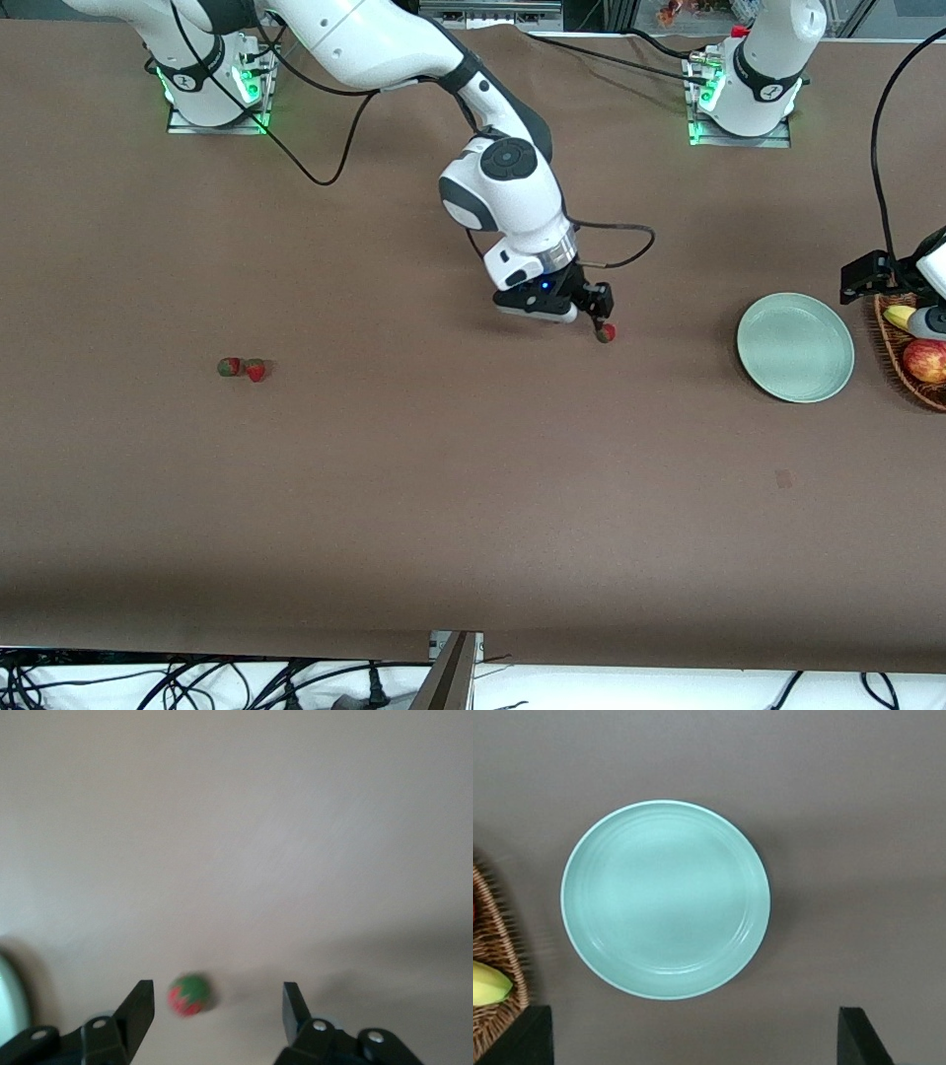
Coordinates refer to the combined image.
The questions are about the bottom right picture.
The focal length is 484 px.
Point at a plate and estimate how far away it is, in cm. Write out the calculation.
Location: (666, 900)
Opposite edges: (560, 900), (769, 900)
Size in pixels = 769 - 560 = 209 px
Physical size: about 19.9 cm
Depth = focal length * physical size / size in pixels = 484 * 19.9 / 209 = 46.1 cm
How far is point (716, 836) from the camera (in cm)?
46.6
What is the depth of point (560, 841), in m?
0.469
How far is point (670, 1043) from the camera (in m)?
0.511
